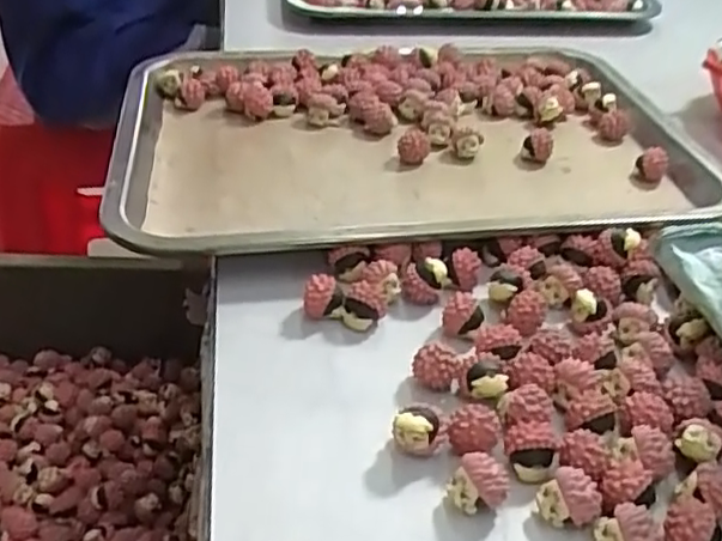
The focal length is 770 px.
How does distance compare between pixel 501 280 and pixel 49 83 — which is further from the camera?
pixel 49 83

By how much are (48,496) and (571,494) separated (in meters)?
0.47

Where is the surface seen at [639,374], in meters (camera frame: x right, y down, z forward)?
(0.117, 0.043, 0.320)

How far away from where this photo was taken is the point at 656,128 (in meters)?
0.49

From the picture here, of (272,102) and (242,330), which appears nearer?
(242,330)

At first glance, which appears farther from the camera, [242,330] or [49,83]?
[49,83]

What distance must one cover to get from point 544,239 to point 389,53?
0.26 metres

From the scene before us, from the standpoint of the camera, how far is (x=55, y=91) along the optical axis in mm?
1073

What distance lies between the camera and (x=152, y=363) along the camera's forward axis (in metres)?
0.76

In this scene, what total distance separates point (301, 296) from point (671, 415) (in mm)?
180

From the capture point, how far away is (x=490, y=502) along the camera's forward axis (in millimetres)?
276

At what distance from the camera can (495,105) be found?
0.55 m

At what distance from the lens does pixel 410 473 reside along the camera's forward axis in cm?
29.9

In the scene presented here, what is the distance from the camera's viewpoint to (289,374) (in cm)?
34.0

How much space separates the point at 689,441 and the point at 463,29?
51.5cm

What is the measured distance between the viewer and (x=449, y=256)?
15.80 inches

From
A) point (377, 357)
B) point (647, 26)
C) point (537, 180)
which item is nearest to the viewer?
point (377, 357)

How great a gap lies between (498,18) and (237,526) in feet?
1.87

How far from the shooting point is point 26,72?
1075 mm

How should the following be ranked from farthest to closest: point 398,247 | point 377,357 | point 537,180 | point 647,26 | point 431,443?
point 647,26, point 537,180, point 398,247, point 377,357, point 431,443

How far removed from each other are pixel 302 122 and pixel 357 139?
44 millimetres

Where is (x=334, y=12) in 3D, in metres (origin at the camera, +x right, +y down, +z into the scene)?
(-0.024, -0.236, 0.709)

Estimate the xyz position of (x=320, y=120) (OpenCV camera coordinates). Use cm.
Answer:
(-2.8, -10.3, 53.2)
